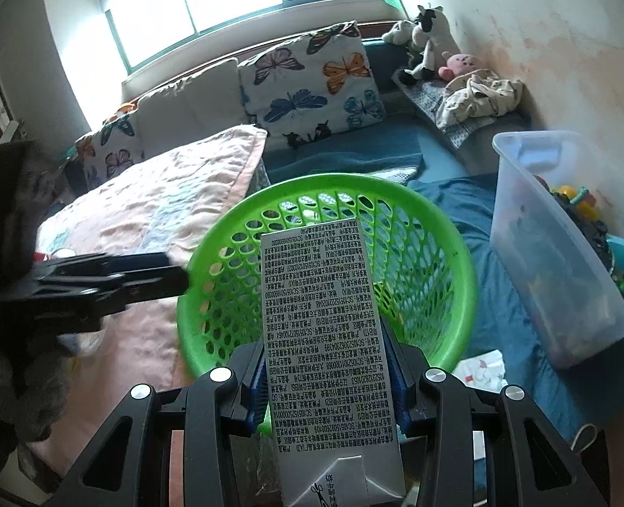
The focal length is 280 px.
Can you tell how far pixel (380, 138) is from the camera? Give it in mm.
978 mm
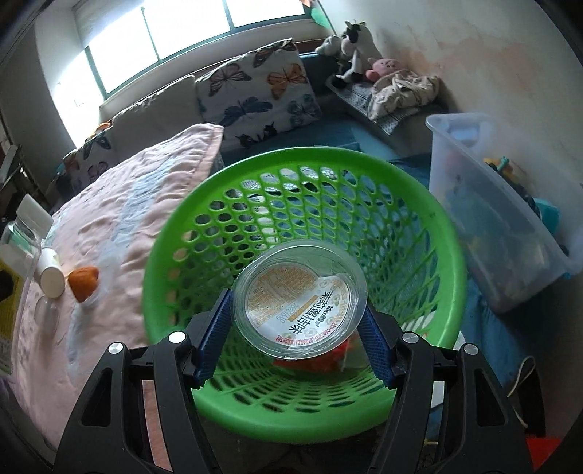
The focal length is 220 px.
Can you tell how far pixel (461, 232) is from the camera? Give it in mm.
396 mm
